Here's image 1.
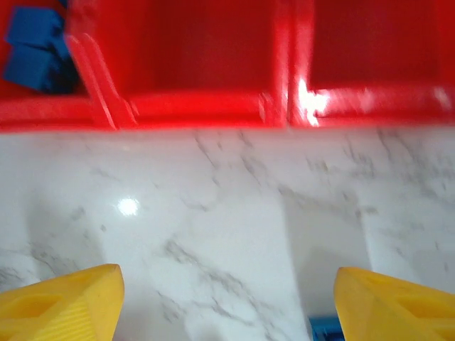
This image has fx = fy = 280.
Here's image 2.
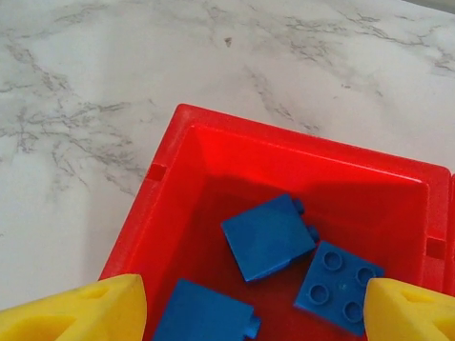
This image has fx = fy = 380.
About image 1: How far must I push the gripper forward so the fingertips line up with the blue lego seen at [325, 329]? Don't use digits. Forty-five millimetres
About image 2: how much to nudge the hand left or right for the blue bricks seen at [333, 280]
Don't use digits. Right thirty-four millimetres
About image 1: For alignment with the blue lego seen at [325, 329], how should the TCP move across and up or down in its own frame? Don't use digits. Right fifty-nine millimetres, down eighty-five millimetres
